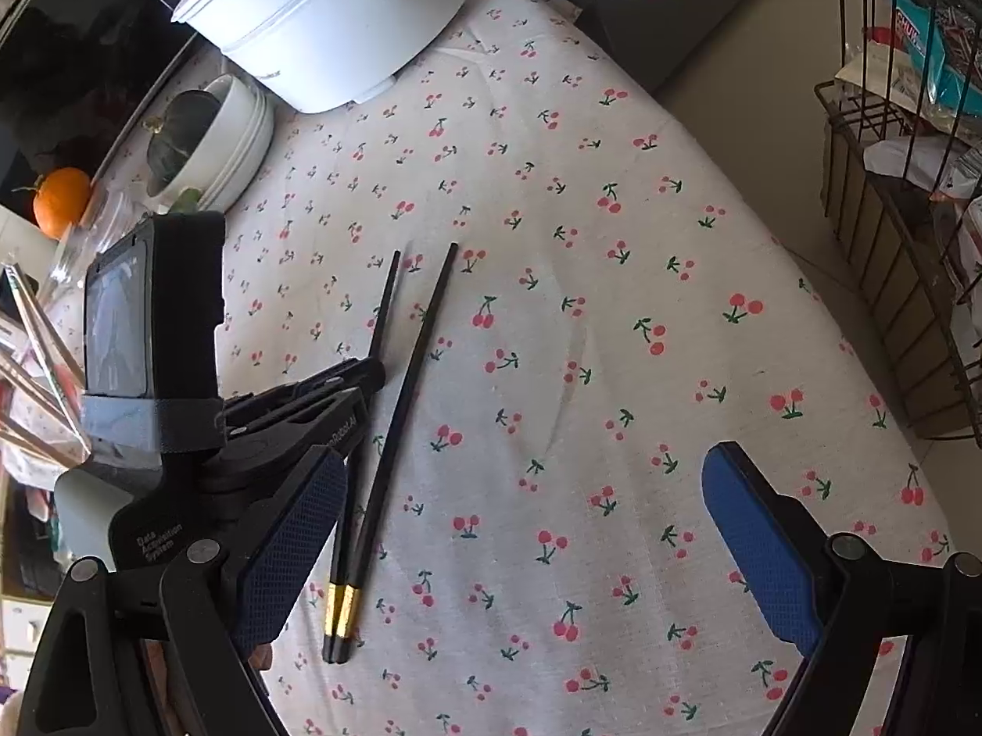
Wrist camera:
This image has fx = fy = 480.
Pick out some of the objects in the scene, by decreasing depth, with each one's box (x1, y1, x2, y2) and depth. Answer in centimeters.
black chopstick: [322, 252, 401, 663]; 22.5 cm
black chopstick: [332, 243, 458, 663]; 22.0 cm

